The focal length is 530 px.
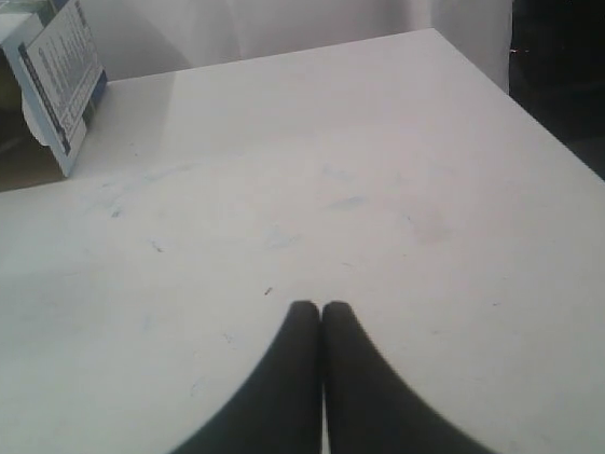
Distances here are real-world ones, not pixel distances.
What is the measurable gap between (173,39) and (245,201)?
0.39 metres

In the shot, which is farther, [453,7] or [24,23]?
[453,7]

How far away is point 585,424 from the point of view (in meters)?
0.26

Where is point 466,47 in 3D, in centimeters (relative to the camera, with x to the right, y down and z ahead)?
(24.0, -26.3, 76.7)

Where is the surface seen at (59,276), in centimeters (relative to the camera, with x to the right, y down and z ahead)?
(-17.1, 3.5, 38.2)

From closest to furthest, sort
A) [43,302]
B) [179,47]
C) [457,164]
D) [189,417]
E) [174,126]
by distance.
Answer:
[189,417]
[43,302]
[457,164]
[174,126]
[179,47]

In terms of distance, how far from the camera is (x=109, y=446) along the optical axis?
0.904 feet

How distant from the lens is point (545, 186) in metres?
0.42

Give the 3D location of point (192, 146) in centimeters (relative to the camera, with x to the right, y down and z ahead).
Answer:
(-10.8, -7.9, 52.0)

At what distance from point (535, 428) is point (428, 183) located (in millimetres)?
217

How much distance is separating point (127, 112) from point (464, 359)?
45.8 centimetres

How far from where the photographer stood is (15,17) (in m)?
0.47

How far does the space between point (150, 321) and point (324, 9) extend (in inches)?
21.00

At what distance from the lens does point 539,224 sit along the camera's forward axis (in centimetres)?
38.2

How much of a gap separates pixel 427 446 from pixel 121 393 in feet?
0.88

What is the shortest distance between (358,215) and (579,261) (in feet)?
0.50

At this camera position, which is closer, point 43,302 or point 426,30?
point 43,302

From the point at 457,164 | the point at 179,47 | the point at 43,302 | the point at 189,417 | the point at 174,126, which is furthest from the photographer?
the point at 179,47

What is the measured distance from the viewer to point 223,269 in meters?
0.37

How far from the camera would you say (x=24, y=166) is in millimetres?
477

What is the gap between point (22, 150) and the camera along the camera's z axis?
0.47 m

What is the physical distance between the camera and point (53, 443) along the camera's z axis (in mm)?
279
